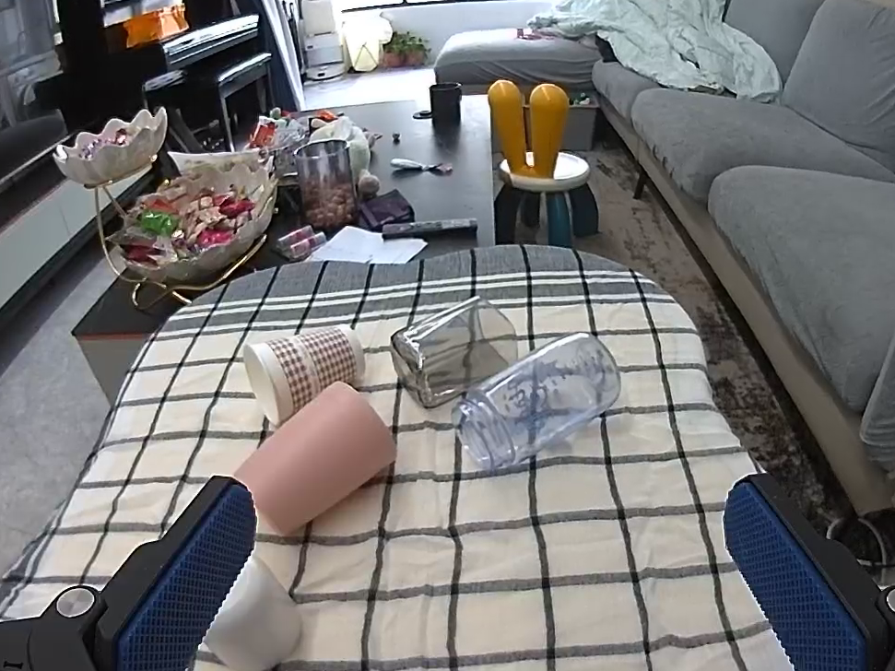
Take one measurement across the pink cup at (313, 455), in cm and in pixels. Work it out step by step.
Real size ≈ 6.6 cm
Opposite edges: (288, 420), (343, 498)
Apparent size = sqrt((343 - 288)^2 + (498 - 420)^2) = 95 px
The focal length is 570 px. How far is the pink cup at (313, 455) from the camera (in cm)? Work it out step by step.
Depth = focal length * real size / apparent size = 570 * 6.6 / 95 = 39.6 cm
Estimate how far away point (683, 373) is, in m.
0.494
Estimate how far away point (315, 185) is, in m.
0.937
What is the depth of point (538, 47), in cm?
238.1
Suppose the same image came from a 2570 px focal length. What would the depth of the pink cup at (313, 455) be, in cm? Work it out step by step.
Depth = focal length * real size / apparent size = 2570 * 6.6 / 95 = 178.5 cm
